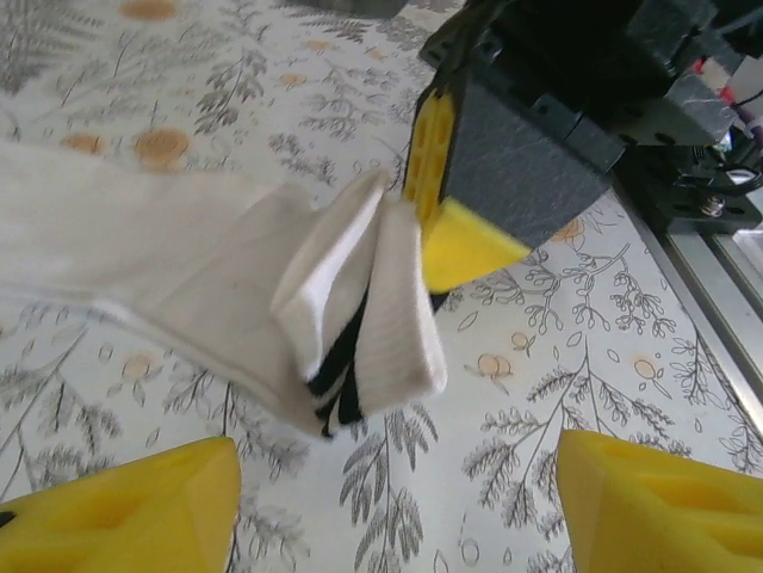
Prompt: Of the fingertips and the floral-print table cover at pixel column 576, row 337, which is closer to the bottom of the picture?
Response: the fingertips

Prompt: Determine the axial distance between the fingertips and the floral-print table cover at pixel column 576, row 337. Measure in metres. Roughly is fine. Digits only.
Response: 0.10

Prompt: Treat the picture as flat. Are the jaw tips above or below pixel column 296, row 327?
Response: below

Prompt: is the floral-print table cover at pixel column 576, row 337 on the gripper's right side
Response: yes

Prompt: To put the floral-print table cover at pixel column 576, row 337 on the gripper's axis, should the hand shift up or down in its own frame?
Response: down

